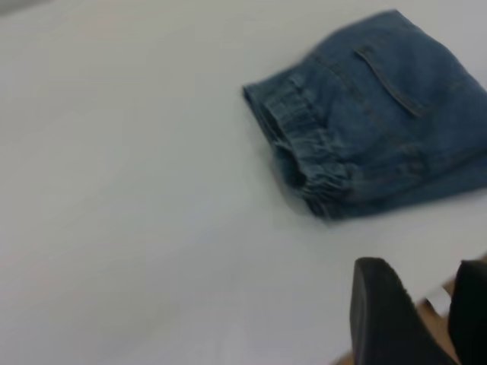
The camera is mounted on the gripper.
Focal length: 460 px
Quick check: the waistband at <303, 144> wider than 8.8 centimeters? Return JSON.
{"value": false}
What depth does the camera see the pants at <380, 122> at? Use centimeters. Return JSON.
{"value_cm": 51.0}
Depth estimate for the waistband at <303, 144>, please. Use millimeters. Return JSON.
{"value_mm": 487}
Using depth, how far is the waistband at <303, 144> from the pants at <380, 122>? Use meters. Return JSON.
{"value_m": 0.093}
